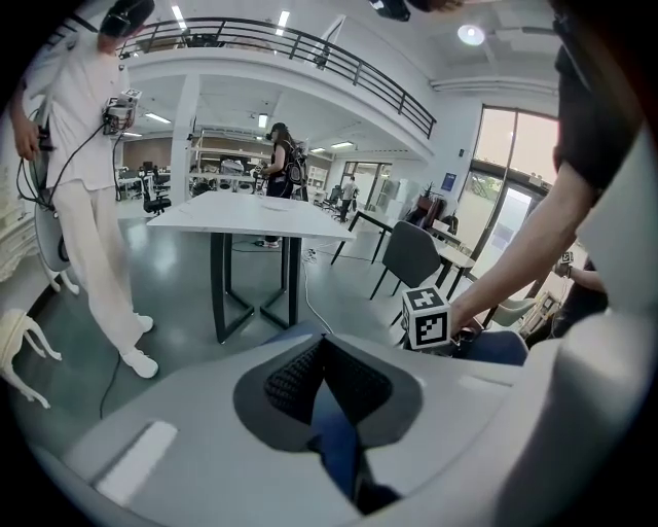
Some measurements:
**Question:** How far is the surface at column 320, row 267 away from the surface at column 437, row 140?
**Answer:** The distance separating the surface at column 320, row 267 and the surface at column 437, row 140 is roughly 472.2 centimeters.

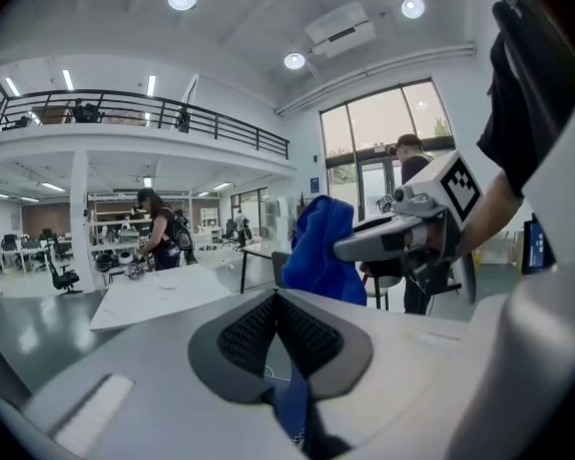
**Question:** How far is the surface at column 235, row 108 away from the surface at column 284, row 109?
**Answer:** The distance separating the surface at column 235, row 108 and the surface at column 284, row 109 is roughly 176.9 centimeters.

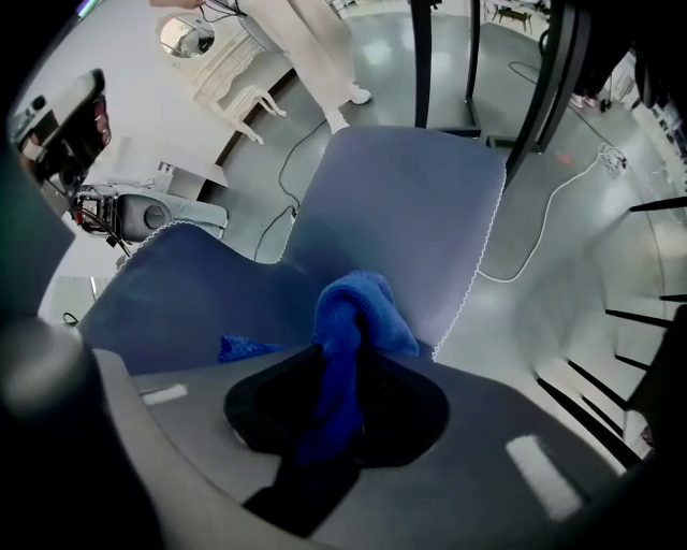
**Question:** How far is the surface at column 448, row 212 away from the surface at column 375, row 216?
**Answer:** The distance separating the surface at column 448, row 212 and the surface at column 375, row 216 is roughly 12.8 centimeters.

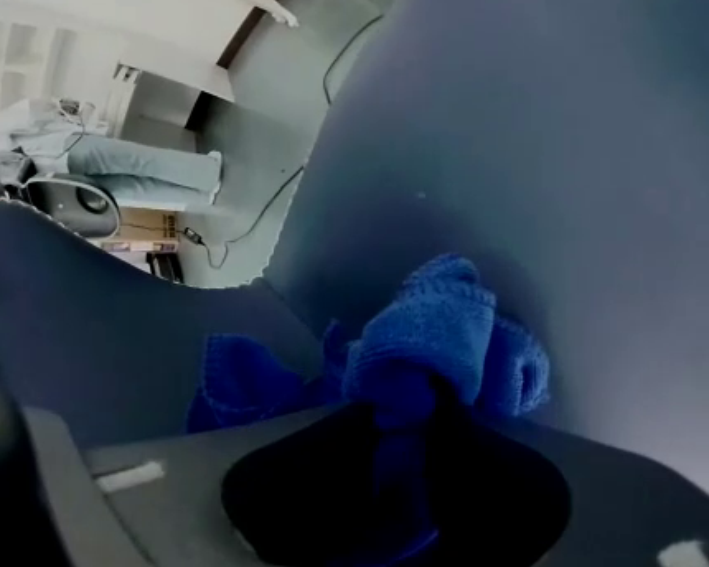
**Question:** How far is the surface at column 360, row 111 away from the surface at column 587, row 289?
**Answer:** The distance separating the surface at column 360, row 111 and the surface at column 587, row 289 is roughly 17.3 centimeters.

